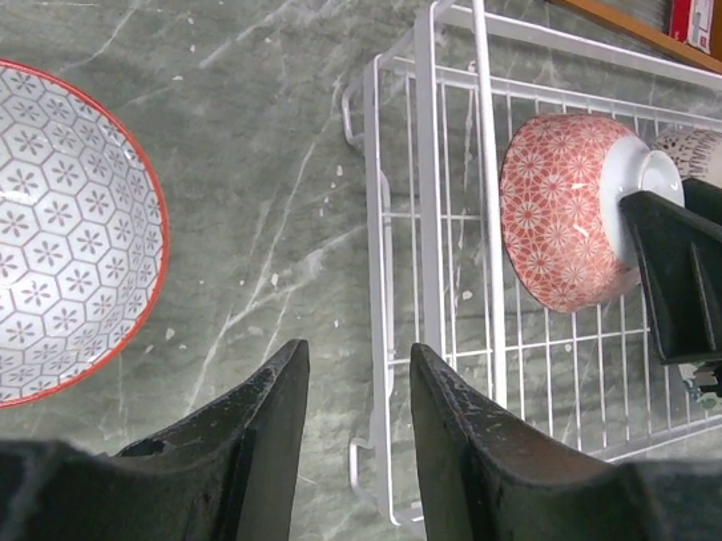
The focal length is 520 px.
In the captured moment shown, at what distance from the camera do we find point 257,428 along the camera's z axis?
0.284 ft

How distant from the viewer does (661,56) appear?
49.5 cm

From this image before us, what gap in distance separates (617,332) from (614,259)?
21.5 cm

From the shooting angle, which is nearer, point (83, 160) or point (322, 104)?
point (83, 160)

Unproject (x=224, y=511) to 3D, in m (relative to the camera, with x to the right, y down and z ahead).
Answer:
(-0.019, 0.034, 0.072)

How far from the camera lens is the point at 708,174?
376 mm

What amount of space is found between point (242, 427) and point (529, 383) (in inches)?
14.02

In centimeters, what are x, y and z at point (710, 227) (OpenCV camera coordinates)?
(14.8, -1.8, 21.9)

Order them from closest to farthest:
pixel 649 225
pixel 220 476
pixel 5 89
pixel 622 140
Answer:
pixel 220 476
pixel 5 89
pixel 649 225
pixel 622 140

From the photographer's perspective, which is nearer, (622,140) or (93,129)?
(93,129)

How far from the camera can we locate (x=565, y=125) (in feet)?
0.89

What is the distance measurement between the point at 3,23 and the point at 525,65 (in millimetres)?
350

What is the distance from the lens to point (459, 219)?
0.38 meters

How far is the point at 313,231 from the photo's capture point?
0.33 metres

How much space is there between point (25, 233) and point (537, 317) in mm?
343

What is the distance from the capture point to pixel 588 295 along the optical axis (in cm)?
27.5

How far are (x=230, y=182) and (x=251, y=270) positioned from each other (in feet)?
0.17

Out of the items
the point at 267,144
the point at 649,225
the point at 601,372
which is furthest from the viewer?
the point at 601,372

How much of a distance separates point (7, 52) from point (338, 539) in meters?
0.33

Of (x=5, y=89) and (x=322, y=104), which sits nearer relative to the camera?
(x=5, y=89)

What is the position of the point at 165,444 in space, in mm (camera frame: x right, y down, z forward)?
(-30, 27, 78)

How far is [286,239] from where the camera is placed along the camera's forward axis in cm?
31.8

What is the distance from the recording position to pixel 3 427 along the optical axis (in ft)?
0.81
